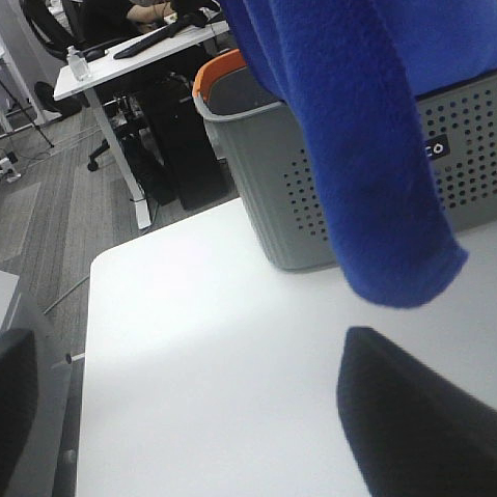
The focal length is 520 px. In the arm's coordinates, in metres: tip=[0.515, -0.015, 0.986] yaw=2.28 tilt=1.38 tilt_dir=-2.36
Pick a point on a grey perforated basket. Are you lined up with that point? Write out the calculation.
Grey perforated basket: at (469, 118)
Going straight down, the gripper lands: below the image
Error right in the image ~ 0.206 m
Error up in the image ~ 0.336 m
Image right, in the arm's axes = (cos(yaw), sin(yaw)) = (cos(2.28), sin(2.28)) = (-0.651, 0.759)
Image up, in the arm's axes = (-sin(yaw), cos(yaw)) = (-0.759, -0.651)
Move = error right * image right + error up * image up = 0.206 * (-0.651, 0.759) + 0.336 * (-0.759, -0.651) = (-0.389, -0.062) m
Goal = tip + move = (0.515, -0.015) + (-0.389, -0.062) = (0.126, -0.077) m
Length of the move = sqrt((-0.389)**2 + (-0.062)**2) = 0.394 m
Lined up (within 0.02 m)? 0.394 >= 0.02, so no
